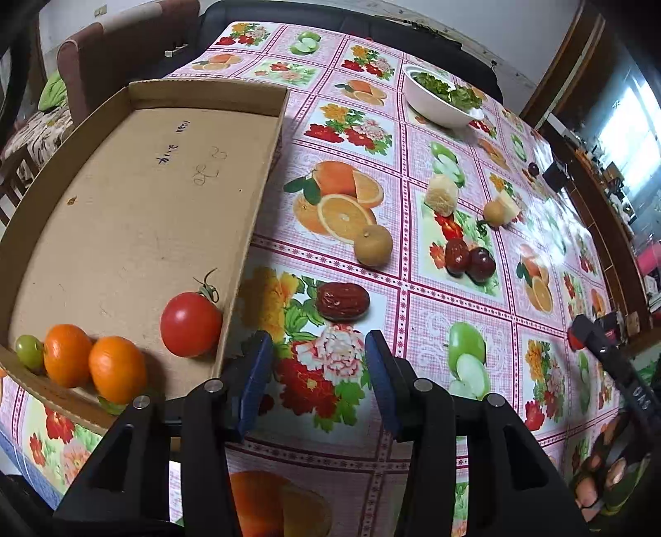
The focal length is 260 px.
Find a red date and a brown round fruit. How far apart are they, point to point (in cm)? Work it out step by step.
Red date: pixel (342, 302), depth ~ 13.9 cm
Brown round fruit: pixel (374, 246), depth ~ 15.8 cm
Difference in the image plane ~ 4.0 cm
Depth difference = 15.8 - 13.9 = 1.9 cm
Straight-line distance = sqrt(difference in the image plane**2 + depth difference**2) = sqrt(4.0**2 + 1.9**2) = 4.4 cm
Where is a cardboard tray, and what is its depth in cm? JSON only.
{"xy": [136, 198], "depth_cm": 15.3}
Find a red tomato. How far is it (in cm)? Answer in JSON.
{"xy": [190, 324], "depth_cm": 10.2}
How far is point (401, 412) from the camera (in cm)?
6.8
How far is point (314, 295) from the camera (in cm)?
15.6
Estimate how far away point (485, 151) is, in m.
0.323
